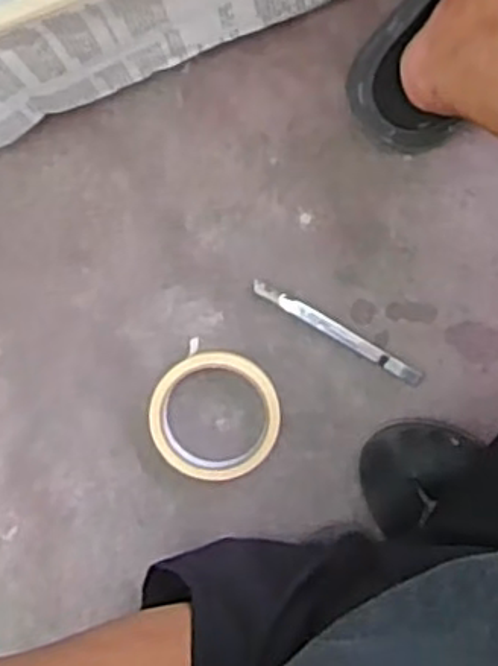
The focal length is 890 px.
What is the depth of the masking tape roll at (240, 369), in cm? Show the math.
Edges: (196, 337), (196, 480)
Actual size parallel to the image plane: about 10.8 cm
Apparent size = 480 - 337 = 143 px
Depth = focal length * actual size / apparent size = 890 * 10.8 / 143 = 67.2 cm
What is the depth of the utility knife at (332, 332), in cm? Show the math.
Edges: (252, 282), (420, 380)
Actual size parallel to the image plane: about 15.0 cm
Apparent size = sqrt((420 - 252)^2 + (380 - 282)^2) = 194 px
Depth = focal length * actual size / apparent size = 890 * 15.0 / 194 = 68.8 cm
